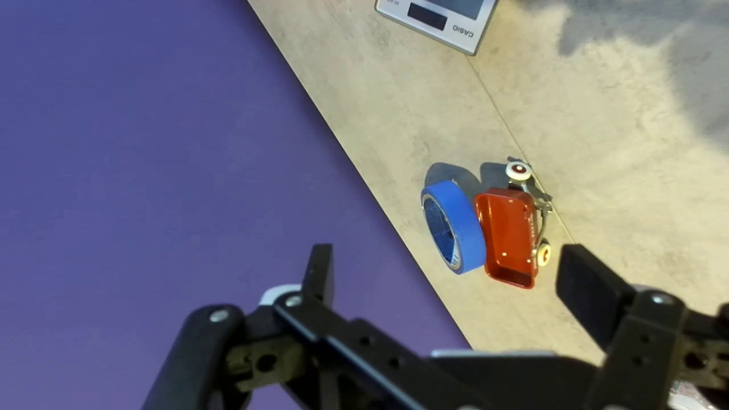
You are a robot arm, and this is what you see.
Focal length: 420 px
Of the surface at (x=166, y=257) and the surface at (x=689, y=364), the one sitting further away is the surface at (x=166, y=257).
The surface at (x=713, y=367) appears at a camera distance of 11.2 cm.
The distance between the lens and the surface at (x=663, y=78) is 26.3 cm.
In this image, the depth of the surface at (x=209, y=69) is roughly 48.3 cm.
The surface at (x=617, y=158) is at a depth of 30.7 cm.
The real-world distance between the surface at (x=713, y=367) and the surface at (x=135, y=85) is approximately 50.0 cm.
The straight-line distance between the surface at (x=166, y=257) and the surface at (x=663, y=78) is 44.3 cm.
